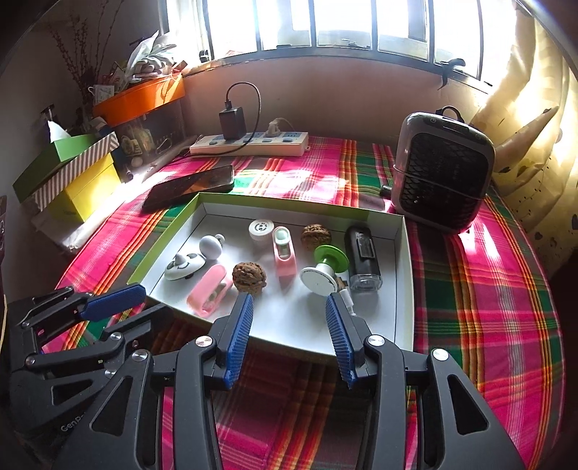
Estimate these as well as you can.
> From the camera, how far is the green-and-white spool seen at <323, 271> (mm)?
170
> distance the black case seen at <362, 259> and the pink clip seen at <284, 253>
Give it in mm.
71
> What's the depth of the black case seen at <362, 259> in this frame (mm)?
185
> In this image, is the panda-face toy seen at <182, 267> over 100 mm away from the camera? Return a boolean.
True
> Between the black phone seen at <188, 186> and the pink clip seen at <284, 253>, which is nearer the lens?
pink clip
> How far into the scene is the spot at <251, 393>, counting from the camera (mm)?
135
